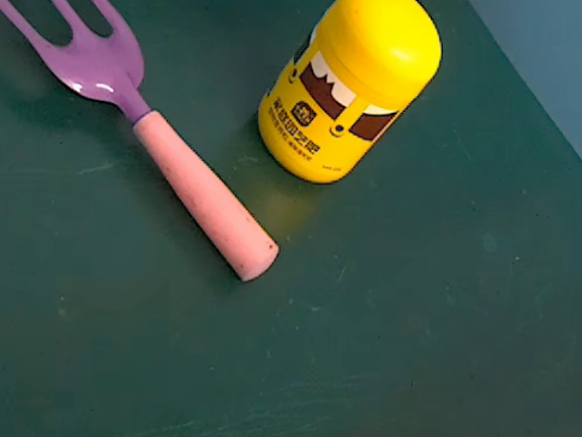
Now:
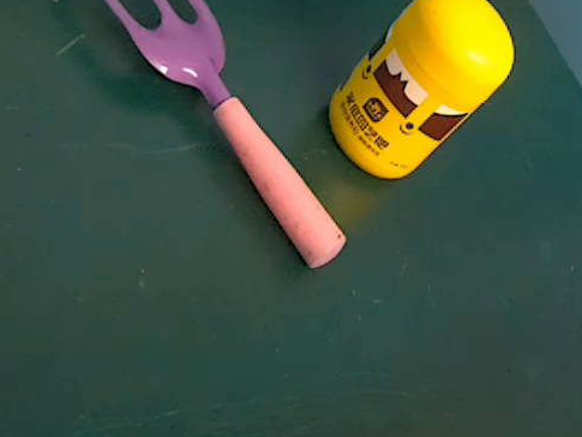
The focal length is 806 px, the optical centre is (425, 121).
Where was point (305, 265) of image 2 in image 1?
[237, 279]
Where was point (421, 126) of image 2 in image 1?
[352, 127]
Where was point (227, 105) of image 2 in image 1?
[147, 119]
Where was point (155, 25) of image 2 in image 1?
[66, 42]
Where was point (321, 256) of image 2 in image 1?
[253, 268]
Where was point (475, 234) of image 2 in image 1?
[416, 232]
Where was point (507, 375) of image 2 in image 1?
[453, 372]
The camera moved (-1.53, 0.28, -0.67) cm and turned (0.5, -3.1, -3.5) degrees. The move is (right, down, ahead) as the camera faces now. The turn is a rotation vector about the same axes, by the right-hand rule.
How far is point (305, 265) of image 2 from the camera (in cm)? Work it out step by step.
In image 1: (237, 279)
Lens distortion: small, but non-square pixels can throw off triangulation
Estimated depth ≈ 43.5 cm
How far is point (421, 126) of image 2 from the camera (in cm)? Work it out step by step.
In image 1: (352, 127)
Lens distortion: small
With the camera's turn undone = (352, 127) rotated by (-0.5, 3.1, 3.5) degrees = (395, 131)
Disparity in x = 395 − 421 = -26 px
Pixels from centre = 395 − 425 = -30 px
Depth = (focal length × move right − pixels from centre × move ahead) ÷ disparity = (806 × (-1.53) − (-30) × (-0.67)) ÷ (-26) = (-1233.18 − 20.1) ÷ (-26) = -1253.28 ÷ (-26) = 48.2 cm
